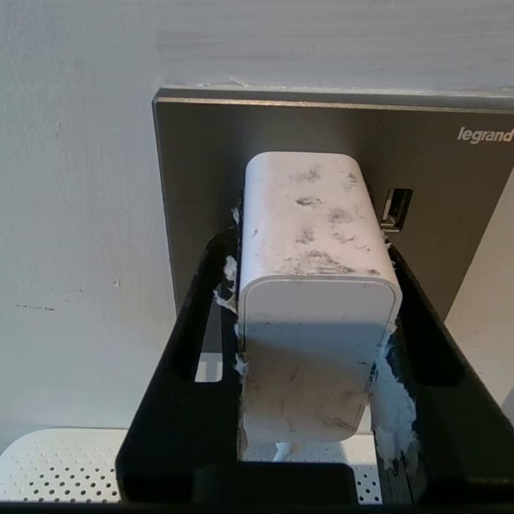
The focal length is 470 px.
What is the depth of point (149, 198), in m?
0.123
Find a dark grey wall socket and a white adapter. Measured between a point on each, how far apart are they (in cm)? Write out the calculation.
Dark grey wall socket: at (433, 145), depth: about 10.2 cm
White adapter: at (319, 290), depth: about 8.5 cm
Difference in the image plane: about 4.2 cm
Depth difference = 10.2 - 8.5 = 1.7 cm
Total distance = sqrt(difference in the image plane^2 + depth difference^2) = sqrt(4.2^2 + 1.7^2) = 4.5 cm
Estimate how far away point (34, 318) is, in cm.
15.6
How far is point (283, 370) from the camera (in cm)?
10.0
